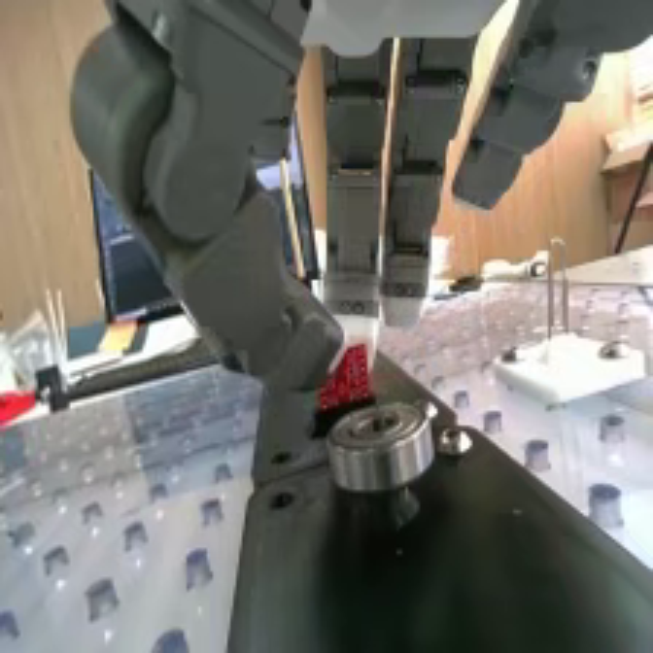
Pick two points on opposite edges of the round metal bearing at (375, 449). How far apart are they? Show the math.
Physical span: about 2.2 cm
Edges: (329, 457), (430, 440)
Span in the image = sqrt((430 - 329)^2 + (457 - 440)^2) = 102 px
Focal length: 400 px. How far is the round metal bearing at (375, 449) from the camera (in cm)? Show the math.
Depth = focal length * physical span / span in the image = 400 * 2.2 / 102 = 8.6 cm
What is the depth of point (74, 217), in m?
2.497
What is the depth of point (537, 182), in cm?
267.8
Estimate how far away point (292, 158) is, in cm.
99.1
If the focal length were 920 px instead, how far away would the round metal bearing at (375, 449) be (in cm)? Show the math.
Depth = focal length * physical span / span in the image = 920 * 2.2 / 102 = 19.8 cm
